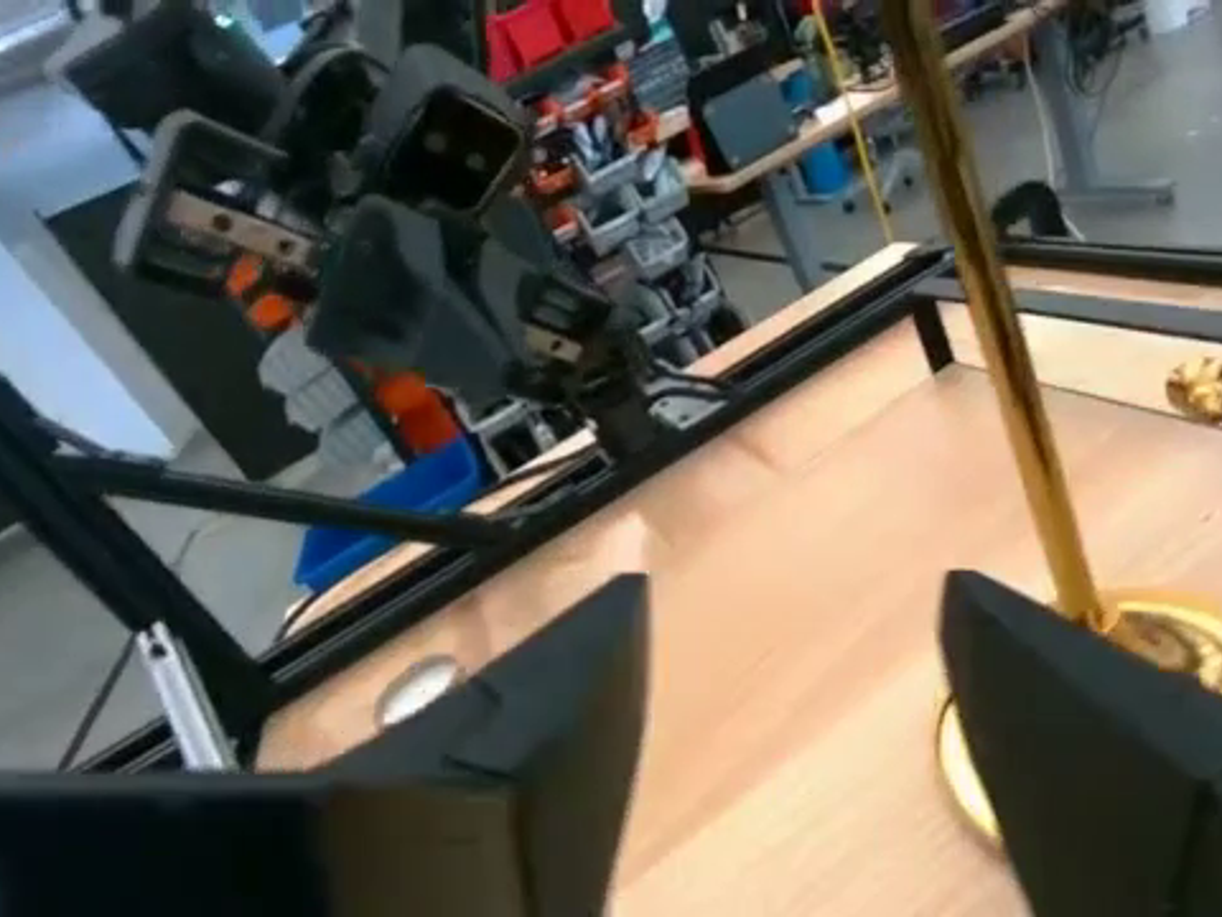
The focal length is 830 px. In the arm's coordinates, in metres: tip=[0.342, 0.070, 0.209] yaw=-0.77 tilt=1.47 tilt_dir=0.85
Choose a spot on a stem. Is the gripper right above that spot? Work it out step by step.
Stem: pixel (991, 304)
Going straight down, the gripper lands at: (960, 885)
Offset right in the image ≈ 0.041 m
Offset up in the image ≈ 0.027 m
Image right, in the arm's axes = (cos(yaw), sin(yaw)) = (cos(-0.77), sin(-0.77)) = (0.718, -0.696)
Image up, in the arm's axes = (-sin(yaw), cos(yaw)) = (0.696, 0.718)
Move = offset right × image right + offset up × image up = 0.041 × (0.718, -0.696) + 0.027 × (0.696, 0.718) = (0.048, -0.009) m
Goal = tip + move = (0.342, 0.070) + (0.048, -0.009) = (0.390, 0.061) m
Distance to move = √(0.048² + (-0.009)²) = 0.049 m
Lined up (within 0.02 m)? 0.049 ≥ 0.02, so no
